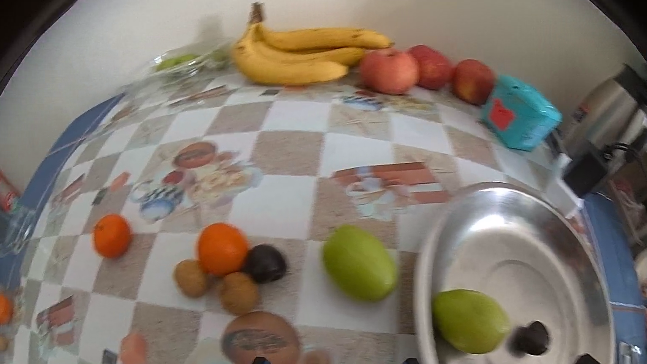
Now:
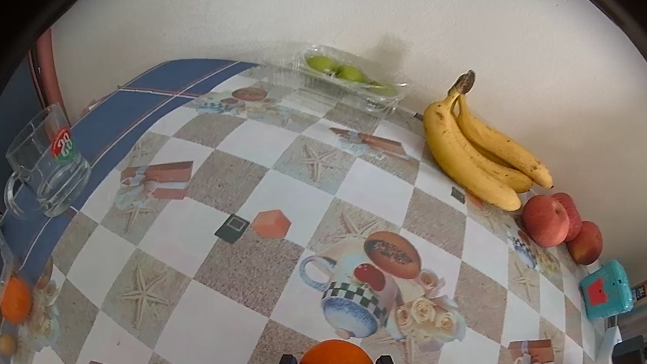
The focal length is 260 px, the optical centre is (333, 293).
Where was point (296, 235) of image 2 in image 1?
[131, 179]
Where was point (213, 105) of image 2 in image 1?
[98, 133]
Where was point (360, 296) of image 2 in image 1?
[164, 192]
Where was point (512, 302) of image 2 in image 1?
[334, 140]
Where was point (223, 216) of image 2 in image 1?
[96, 192]
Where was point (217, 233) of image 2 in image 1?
[92, 203]
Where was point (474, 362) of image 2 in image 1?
[277, 199]
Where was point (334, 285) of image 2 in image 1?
[148, 194]
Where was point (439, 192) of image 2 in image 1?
[246, 99]
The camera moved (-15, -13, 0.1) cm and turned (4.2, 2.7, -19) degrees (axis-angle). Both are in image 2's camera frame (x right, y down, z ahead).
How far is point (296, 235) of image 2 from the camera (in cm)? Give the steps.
Same point in image 1: (131, 179)
Lens distortion: too large to triangulate
Depth: about 19.9 cm
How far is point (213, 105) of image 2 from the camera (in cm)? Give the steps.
Same point in image 1: (98, 133)
Lens distortion: too large to triangulate
Depth: about 24.0 cm
